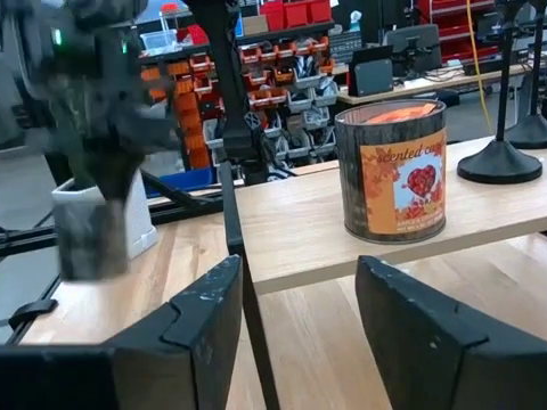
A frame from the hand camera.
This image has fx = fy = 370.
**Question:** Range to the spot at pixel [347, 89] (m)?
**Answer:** The camera is 2.43 m from the spot at pixel [347, 89].

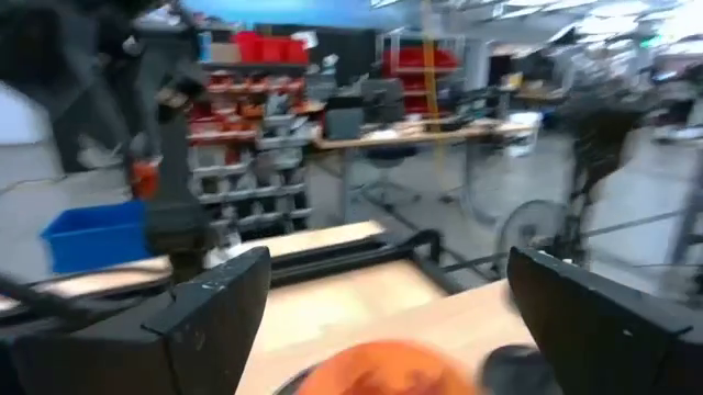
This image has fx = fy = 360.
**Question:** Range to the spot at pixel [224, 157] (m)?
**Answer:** The camera is 2.05 m from the spot at pixel [224, 157].

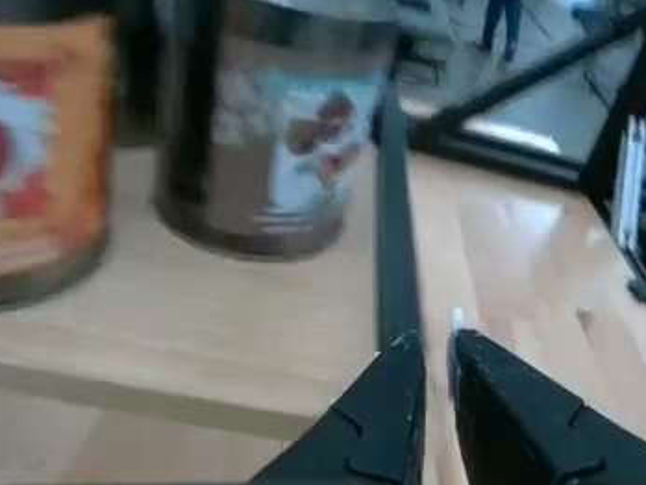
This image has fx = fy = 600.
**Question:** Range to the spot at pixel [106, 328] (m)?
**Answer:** The camera is 0.17 m from the spot at pixel [106, 328].

